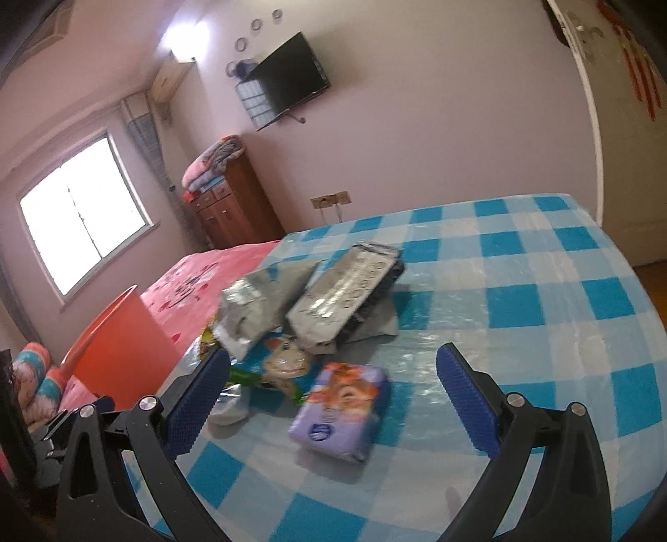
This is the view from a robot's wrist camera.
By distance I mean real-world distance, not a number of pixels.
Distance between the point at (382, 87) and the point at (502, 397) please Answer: ~147.0 cm
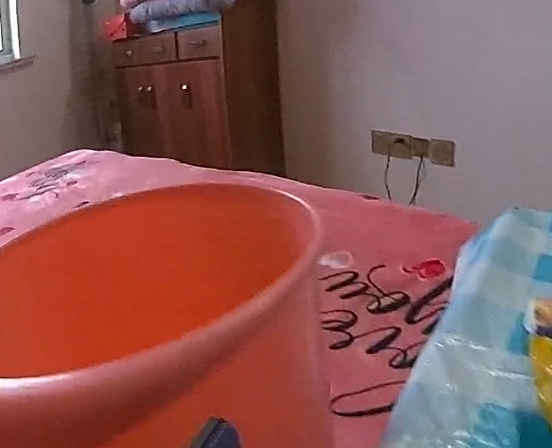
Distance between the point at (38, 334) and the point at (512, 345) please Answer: ~31.4 cm
